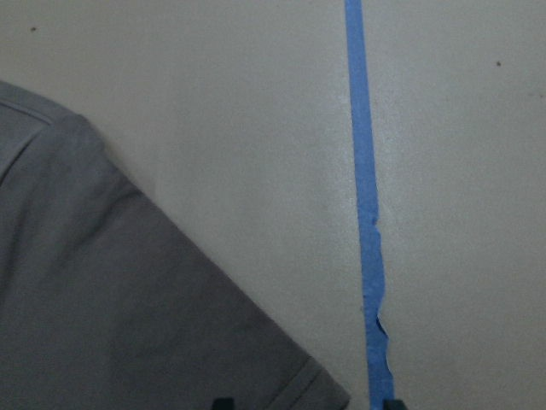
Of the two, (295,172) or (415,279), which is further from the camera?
(295,172)

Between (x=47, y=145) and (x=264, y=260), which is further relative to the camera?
(x=47, y=145)

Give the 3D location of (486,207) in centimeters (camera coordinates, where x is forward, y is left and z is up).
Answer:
(18.8, -10.1, -0.2)

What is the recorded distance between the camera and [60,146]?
0.227 meters

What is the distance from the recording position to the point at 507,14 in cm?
23.2

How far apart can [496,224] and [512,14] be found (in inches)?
5.35

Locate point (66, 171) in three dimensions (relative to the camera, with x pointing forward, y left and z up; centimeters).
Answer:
(22.1, 11.7, 1.8)

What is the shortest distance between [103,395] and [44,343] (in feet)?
0.130

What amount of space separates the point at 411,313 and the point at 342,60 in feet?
0.481

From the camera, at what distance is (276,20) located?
0.250 meters

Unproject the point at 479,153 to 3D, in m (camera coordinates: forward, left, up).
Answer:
(0.199, -0.104, 0.025)

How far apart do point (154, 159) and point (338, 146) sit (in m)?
0.101

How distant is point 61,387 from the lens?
0.580ft

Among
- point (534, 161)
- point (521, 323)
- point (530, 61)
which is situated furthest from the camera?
point (530, 61)

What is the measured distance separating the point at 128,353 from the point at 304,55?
187 mm

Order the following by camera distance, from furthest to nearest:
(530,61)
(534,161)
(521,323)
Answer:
1. (530,61)
2. (534,161)
3. (521,323)

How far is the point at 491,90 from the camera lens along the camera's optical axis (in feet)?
0.699

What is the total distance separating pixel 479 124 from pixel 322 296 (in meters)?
0.122

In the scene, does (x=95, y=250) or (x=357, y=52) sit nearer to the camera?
(x=95, y=250)

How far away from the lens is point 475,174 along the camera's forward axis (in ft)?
0.640

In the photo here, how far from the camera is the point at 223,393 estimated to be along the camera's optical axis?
16.9 cm

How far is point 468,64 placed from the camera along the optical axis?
22.1cm

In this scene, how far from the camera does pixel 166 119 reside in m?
0.230
